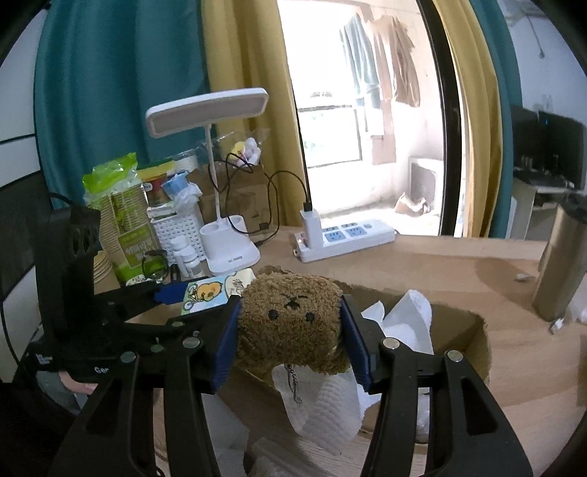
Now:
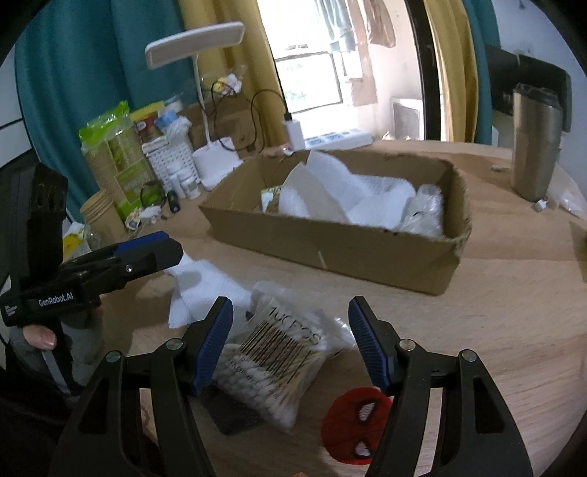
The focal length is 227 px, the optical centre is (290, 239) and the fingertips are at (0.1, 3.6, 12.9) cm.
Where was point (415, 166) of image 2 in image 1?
[446, 316]
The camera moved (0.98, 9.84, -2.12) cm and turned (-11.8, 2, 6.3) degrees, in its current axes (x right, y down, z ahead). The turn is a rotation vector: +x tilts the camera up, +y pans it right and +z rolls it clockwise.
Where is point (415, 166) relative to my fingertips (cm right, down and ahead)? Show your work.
Match in image 1: (446, 316)
Lens distortion: too large to triangulate
Depth ≈ 20.7 cm
Right of the camera ≈ 13.4 cm
Down from the camera ≈ -7.8 cm
From the fingertips = (right, down, depth) - fingertips = (13.4, -7.8, 20.7) - (0.1, 3.6, 12.9) = (13.3, -11.4, 7.8) cm
Would closing now pinch that exact spot? no
